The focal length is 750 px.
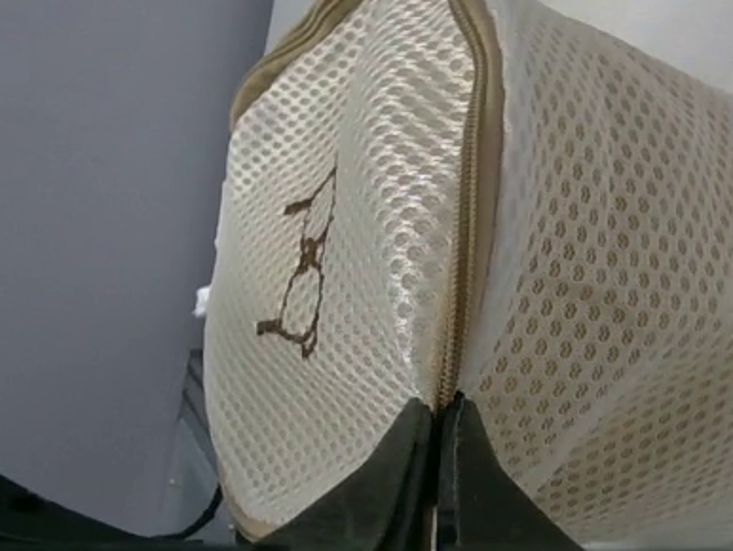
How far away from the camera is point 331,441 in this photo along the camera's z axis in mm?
176

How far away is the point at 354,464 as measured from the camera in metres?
0.166

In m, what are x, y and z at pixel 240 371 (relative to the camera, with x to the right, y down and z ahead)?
(-0.035, 0.027, 0.217)

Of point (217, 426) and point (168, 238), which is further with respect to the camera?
point (168, 238)

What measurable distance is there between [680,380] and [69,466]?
0.694 meters

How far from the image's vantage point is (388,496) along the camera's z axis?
0.302 ft

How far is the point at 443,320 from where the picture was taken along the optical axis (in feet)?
0.452

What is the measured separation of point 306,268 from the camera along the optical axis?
0.651 ft

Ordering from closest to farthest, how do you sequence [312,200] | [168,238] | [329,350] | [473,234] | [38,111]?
[473,234], [329,350], [312,200], [38,111], [168,238]

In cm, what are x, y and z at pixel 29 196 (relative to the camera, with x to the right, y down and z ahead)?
(-27.0, -6.2, 64.8)

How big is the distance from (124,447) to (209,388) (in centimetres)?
57.7

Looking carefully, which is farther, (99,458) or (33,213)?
(99,458)

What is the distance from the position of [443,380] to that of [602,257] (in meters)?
0.042

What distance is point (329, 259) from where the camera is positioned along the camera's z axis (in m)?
0.188

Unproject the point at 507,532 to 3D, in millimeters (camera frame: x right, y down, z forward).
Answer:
(15, 28, 79)

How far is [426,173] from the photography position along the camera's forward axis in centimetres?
14.7

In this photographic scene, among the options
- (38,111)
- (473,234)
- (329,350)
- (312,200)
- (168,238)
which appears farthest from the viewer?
(168,238)

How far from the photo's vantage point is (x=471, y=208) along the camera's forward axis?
13.7 centimetres

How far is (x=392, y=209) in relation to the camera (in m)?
0.150

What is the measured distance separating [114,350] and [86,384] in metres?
0.040

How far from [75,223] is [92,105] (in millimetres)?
99

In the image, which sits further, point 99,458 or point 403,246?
point 99,458
